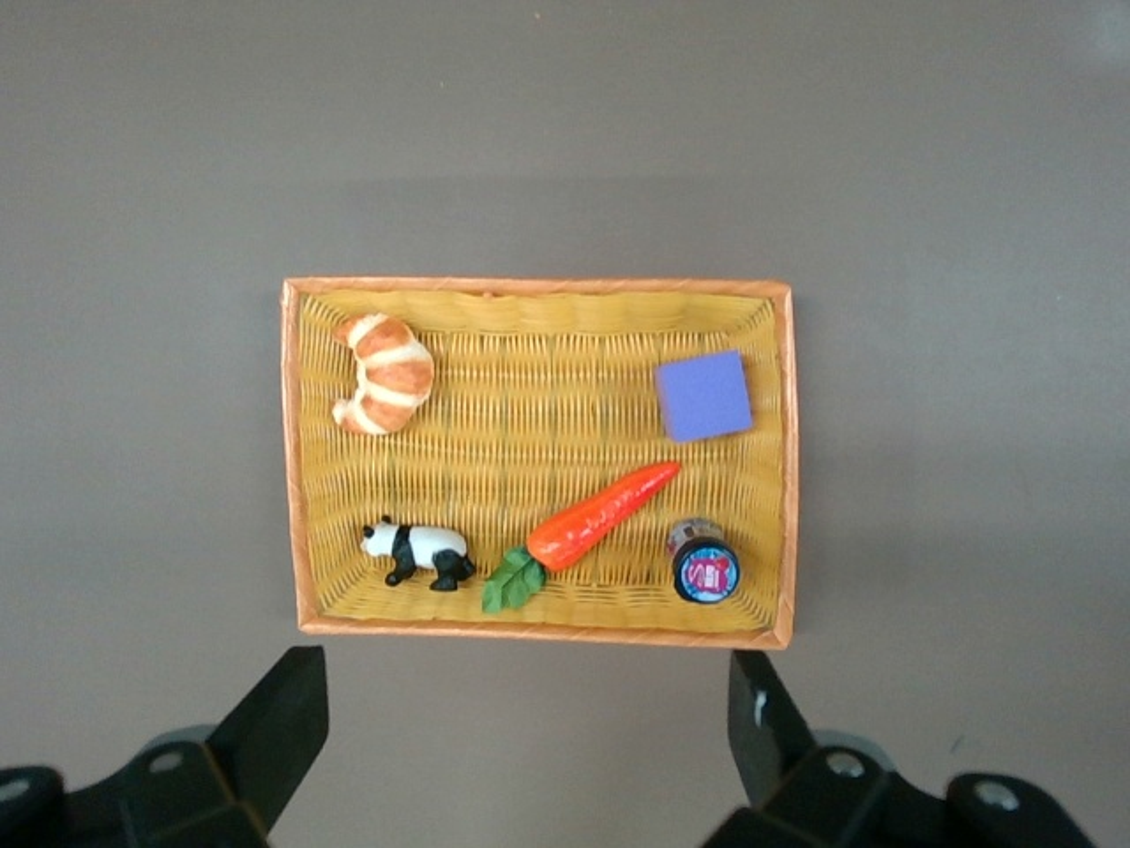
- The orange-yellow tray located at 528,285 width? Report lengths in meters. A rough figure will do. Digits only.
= 0.28
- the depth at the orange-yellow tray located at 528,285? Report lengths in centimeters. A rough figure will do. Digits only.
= 52
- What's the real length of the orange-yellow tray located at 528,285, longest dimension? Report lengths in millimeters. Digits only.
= 399
